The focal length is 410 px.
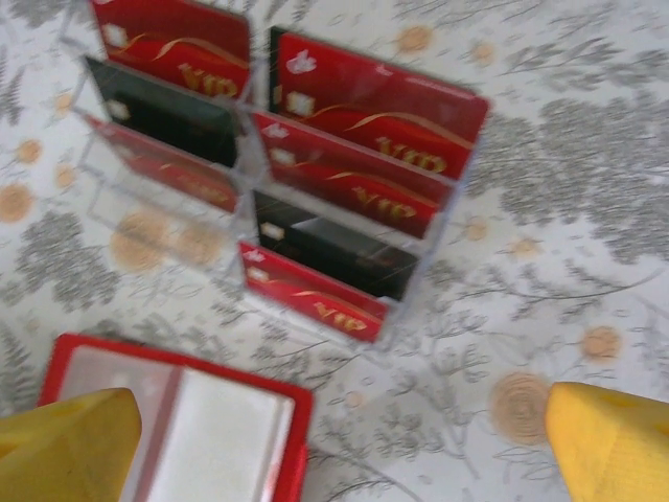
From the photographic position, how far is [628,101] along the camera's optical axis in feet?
0.811

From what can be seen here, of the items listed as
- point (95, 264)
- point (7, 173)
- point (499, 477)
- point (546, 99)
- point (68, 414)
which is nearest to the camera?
point (68, 414)

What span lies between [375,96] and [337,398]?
0.169 m

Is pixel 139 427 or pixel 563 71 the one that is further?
pixel 563 71

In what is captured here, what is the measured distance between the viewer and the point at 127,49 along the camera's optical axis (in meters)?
0.193

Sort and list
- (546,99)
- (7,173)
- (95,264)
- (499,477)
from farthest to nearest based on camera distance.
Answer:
1. (7,173)
2. (95,264)
3. (546,99)
4. (499,477)

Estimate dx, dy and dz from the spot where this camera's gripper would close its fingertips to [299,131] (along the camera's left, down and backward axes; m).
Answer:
(0.017, -0.086, -0.078)

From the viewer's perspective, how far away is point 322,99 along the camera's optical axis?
172 mm

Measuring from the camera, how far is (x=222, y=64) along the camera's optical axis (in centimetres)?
17.9

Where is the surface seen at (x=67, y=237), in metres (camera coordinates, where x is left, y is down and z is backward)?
(0.188, -0.009, -0.281)

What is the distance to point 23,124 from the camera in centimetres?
30.1

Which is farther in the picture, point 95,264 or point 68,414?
point 95,264

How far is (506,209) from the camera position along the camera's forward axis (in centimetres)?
24.6

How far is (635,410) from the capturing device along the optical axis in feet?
0.244

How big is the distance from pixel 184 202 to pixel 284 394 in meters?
0.142

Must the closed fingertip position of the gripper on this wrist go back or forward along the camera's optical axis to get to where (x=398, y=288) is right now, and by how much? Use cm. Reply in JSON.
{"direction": "forward", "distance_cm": 10.7}

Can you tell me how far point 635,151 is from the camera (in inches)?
9.52

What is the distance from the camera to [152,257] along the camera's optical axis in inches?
10.65

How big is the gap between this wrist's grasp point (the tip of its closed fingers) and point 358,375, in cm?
15.4

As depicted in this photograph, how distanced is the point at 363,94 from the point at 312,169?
0.140 feet

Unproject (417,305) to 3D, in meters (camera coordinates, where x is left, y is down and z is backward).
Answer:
(-0.048, 0.033, -0.243)

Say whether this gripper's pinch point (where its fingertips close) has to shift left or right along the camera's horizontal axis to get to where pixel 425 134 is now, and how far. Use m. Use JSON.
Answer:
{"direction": "right", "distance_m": 0.034}

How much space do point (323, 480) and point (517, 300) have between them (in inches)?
6.05

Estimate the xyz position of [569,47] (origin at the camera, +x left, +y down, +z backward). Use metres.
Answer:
(-0.148, -0.129, -0.257)

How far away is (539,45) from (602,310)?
0.557 ft

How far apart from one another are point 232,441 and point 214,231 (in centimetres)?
13.0

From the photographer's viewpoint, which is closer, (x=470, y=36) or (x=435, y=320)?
(x=435, y=320)
